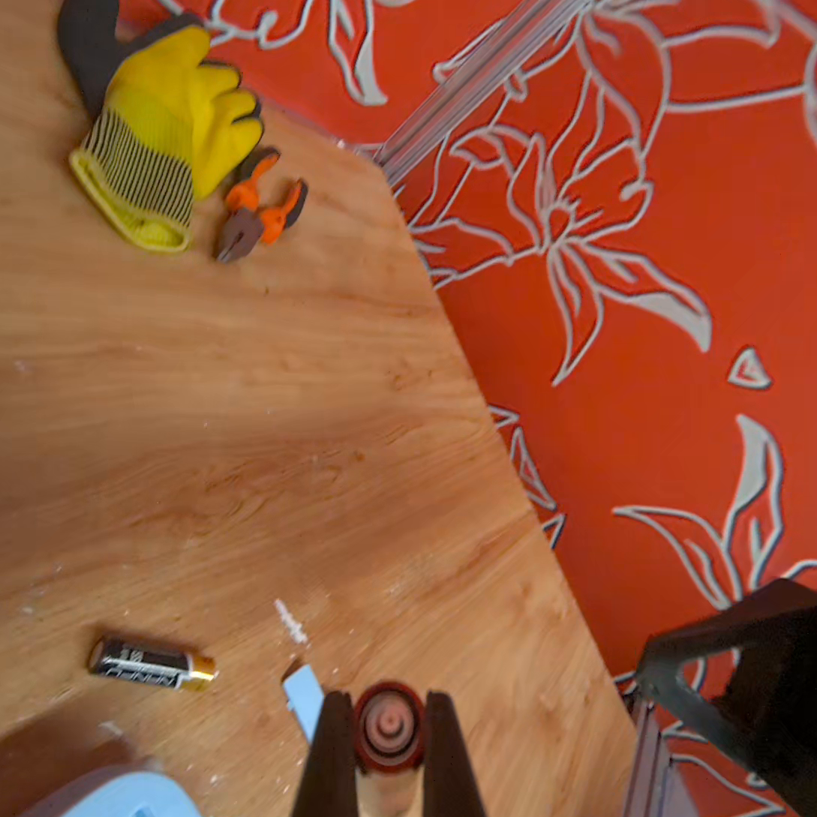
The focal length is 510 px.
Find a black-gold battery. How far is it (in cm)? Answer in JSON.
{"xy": [163, 667], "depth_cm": 21.0}
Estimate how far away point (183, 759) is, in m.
0.213
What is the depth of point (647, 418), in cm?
58.7
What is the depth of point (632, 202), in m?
0.575
